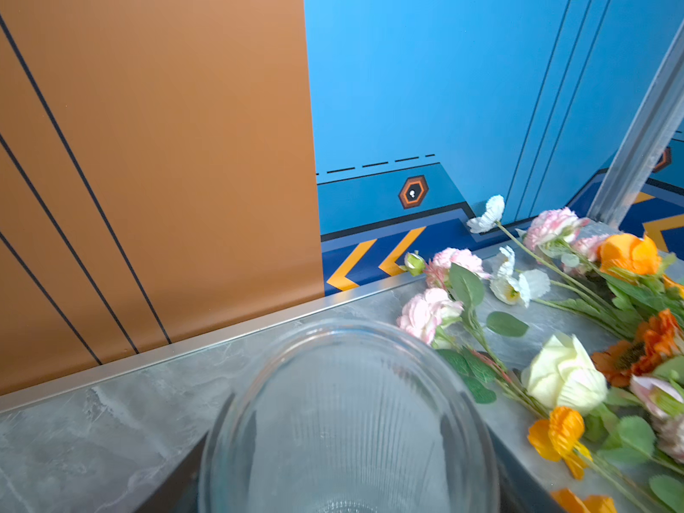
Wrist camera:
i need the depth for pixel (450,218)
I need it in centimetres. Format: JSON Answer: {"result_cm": 44.0}
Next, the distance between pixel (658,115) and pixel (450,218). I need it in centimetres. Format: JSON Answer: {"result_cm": 39.5}
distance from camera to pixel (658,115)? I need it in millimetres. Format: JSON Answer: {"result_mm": 460}
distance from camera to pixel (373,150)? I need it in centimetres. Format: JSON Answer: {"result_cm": 33.3}
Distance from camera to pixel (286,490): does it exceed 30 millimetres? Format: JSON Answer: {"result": true}
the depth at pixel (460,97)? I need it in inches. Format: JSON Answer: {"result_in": 13.3}
